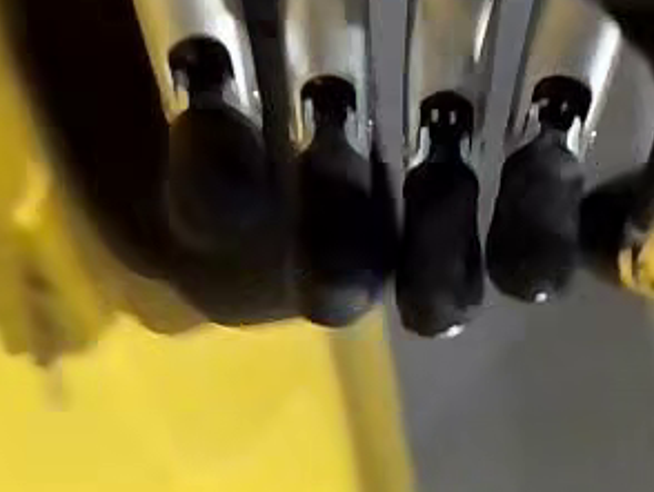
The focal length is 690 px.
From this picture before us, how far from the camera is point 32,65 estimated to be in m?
0.163

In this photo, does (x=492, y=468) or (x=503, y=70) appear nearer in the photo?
(x=503, y=70)

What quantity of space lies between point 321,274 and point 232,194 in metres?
0.017

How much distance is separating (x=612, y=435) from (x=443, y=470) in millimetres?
178

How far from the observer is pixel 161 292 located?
0.182m

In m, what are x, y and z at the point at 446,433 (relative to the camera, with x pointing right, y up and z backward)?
(0.124, -0.196, -0.699)

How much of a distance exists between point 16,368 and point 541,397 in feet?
2.071

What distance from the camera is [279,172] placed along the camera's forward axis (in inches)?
4.28

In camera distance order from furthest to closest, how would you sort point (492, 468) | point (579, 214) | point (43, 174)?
point (492, 468) > point (43, 174) > point (579, 214)

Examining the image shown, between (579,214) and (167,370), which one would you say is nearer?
(579,214)

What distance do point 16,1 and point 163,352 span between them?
83mm

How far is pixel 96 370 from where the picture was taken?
0.153m

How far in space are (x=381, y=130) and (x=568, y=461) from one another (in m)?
0.648

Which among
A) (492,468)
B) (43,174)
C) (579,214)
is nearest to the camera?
(579,214)

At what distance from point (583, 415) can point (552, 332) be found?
0.091m

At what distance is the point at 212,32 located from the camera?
9.9cm

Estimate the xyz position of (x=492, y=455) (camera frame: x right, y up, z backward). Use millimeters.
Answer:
(172, -218, -688)

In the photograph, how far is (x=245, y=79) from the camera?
4.16 inches

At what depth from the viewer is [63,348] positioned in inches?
5.76

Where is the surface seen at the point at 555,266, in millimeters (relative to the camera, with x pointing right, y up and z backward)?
(33, -3, -97)

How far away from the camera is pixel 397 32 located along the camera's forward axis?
0.125m

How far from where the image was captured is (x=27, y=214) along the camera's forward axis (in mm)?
148
